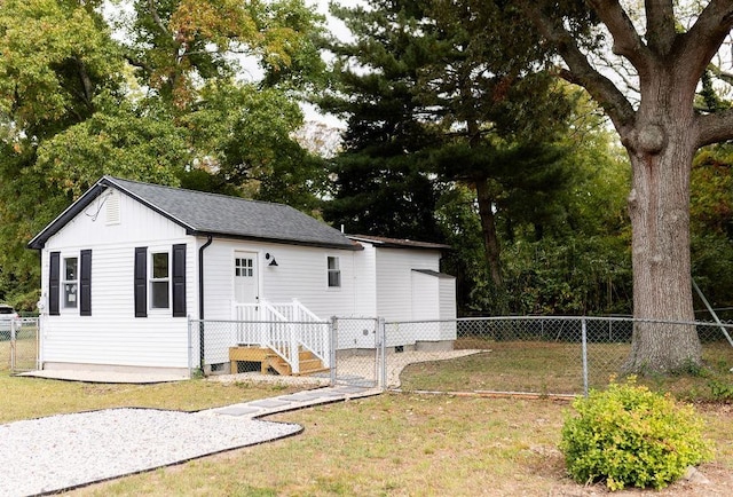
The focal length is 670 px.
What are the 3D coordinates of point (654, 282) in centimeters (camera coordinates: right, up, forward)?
(469, -55, 1095)

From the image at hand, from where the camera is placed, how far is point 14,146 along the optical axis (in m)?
22.8

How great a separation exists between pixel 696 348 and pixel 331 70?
18224 millimetres

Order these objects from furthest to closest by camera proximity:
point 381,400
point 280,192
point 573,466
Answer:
point 280,192, point 381,400, point 573,466

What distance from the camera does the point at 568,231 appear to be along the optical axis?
2600 centimetres

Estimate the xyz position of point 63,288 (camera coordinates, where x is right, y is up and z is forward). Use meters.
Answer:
(-6.86, -0.89, 15.22)

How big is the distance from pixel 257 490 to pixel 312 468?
78 cm

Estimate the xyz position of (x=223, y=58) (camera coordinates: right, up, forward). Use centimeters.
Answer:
(-568, 756, 2680)

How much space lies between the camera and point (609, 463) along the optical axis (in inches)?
197

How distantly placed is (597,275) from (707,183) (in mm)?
4099

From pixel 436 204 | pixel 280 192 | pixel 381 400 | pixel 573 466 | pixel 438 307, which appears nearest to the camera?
pixel 573 466

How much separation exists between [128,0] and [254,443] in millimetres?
23102

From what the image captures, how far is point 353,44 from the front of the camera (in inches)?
859

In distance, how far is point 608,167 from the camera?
2994 cm

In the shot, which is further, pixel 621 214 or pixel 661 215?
pixel 621 214

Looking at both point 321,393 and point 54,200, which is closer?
point 321,393

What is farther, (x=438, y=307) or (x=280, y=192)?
(x=280, y=192)

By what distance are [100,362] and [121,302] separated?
1475mm

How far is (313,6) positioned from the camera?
90.9ft

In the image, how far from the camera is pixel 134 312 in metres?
13.9

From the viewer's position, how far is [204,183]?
997 inches

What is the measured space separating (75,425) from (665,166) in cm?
955

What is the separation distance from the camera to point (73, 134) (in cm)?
2091
